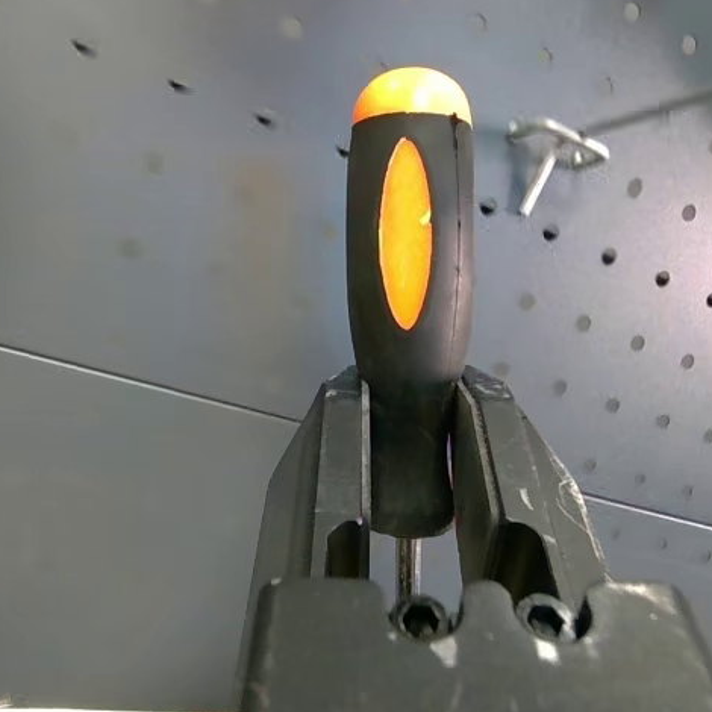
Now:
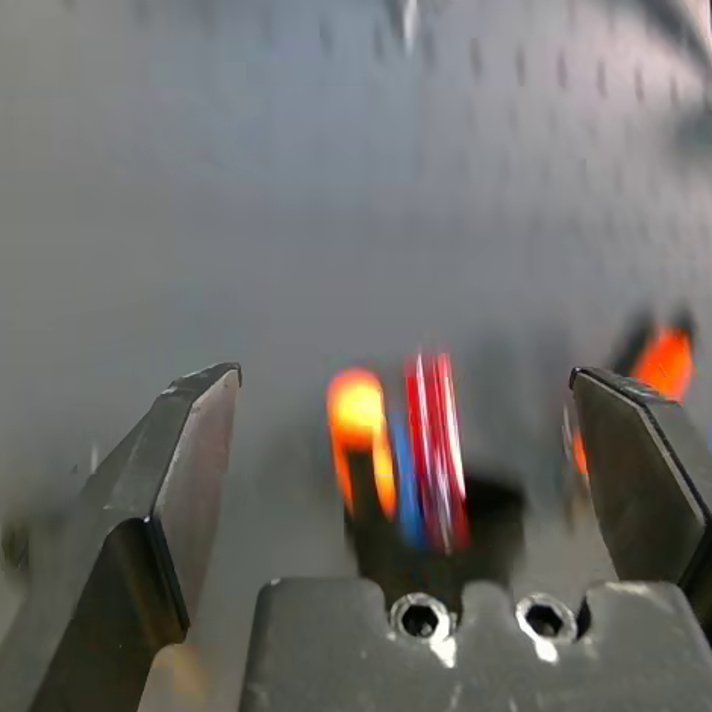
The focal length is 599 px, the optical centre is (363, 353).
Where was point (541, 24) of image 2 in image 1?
[697, 251]
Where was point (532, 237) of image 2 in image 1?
[628, 511]
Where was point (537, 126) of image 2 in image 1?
[664, 373]
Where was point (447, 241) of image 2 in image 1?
hidden
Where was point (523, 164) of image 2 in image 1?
[637, 416]
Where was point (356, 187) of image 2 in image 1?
hidden
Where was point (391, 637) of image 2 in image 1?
on the gripper
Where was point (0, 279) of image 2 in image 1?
out of view
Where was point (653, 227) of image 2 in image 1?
out of view
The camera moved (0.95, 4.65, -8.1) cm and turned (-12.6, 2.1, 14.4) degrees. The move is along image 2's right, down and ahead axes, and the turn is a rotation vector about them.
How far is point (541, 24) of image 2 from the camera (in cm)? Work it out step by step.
In image 1: (697, 251)
Lens distortion: small
Without the rotation = (697, 251) rotated by (12.6, -2.1, -14.4) degrees = (639, 28)
Shift in x = 639 - 541 = 98 px
Pixels from centre = 639 - 363 = 276 px
Depth = (focal length · move right - pixels from centre · move ahead) / shift = (599 · 0.95 - 276 · (-8.1)) / 98 = (569.05 - (-2235.6)) / 98 = 2804.65 / 98 = 28.6 cm
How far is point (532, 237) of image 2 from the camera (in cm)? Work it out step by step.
In image 1: (628, 511)
Lens distortion: small
Without the rotation = (628, 511) rotated by (12.6, -2.1, -14.4) degrees = (611, 311)
Shift in x = 611 - 532 = 79 px
Pixels from centre = 611 - 363 = 248 px
Depth = (focal length · move right - pixels from centre · move ahead) / shift = (599 · 0.95 - 248 · (-8.1)) / 79 = (569.05 - (-2008.8)) / 79 = 2577.85 / 79 = 32.6 cm
